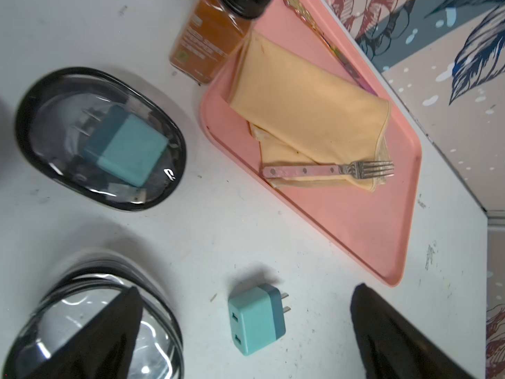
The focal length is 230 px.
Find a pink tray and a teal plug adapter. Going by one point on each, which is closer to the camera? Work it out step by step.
Pink tray: at (363, 220), depth ≈ 34.1 cm
Teal plug adapter: at (257, 311), depth ≈ 20.7 cm
Compare the depths: 20.7 < 34.1
Answer: teal plug adapter
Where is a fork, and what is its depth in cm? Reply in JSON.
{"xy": [361, 169], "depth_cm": 33.9}
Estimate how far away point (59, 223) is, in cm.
16.5
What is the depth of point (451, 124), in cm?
50.7
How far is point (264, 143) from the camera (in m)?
0.26
